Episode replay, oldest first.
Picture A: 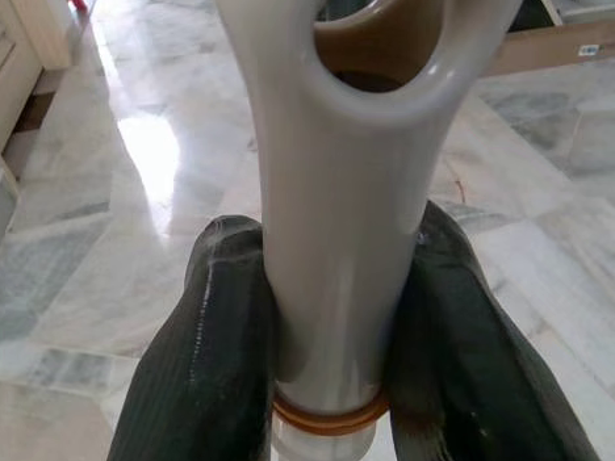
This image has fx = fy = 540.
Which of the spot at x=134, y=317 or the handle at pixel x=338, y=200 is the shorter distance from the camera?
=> The handle at pixel x=338, y=200.
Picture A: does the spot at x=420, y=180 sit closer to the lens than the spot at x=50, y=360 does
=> Yes.
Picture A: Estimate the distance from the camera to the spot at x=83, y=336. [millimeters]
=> Around 1016 mm.
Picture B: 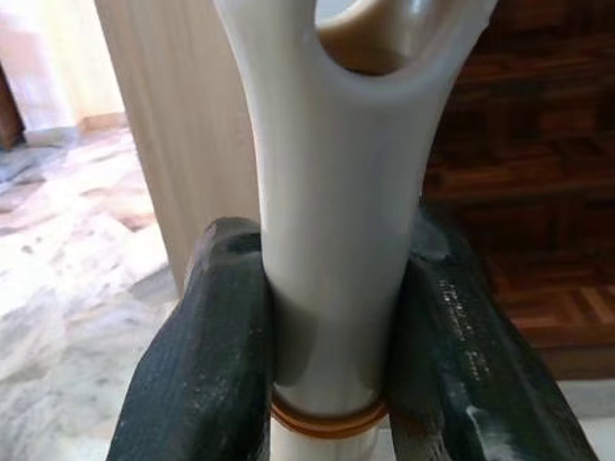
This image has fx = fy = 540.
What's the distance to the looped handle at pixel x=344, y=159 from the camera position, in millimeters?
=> Around 61 mm.
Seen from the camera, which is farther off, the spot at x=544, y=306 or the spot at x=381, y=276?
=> The spot at x=544, y=306.
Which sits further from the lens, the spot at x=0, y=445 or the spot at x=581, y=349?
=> The spot at x=0, y=445.
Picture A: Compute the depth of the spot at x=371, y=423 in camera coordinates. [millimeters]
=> Around 97 mm.
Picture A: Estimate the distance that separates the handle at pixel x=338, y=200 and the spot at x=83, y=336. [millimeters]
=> Around 1068 mm.
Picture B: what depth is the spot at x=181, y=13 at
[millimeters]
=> Around 1088 mm.
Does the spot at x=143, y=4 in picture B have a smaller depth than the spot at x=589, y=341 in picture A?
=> No.
